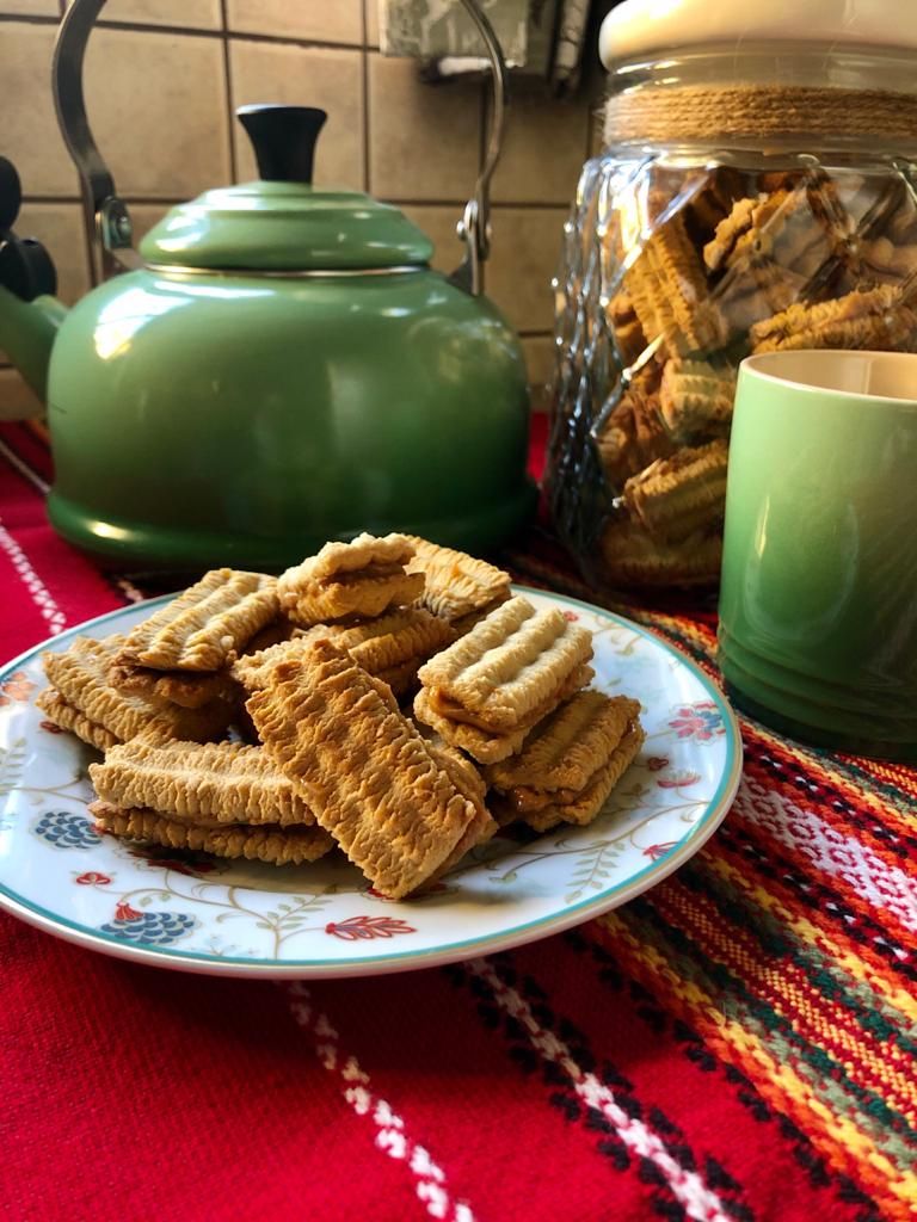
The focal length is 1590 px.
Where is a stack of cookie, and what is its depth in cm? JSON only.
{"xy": [344, 716], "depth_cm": 45.2}
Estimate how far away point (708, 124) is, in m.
0.564
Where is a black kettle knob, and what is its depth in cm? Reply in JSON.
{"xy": [283, 140], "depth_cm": 63.8}
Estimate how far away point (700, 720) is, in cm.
49.9
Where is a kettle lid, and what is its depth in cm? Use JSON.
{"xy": [285, 213], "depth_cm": 62.3}
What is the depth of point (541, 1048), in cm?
41.7
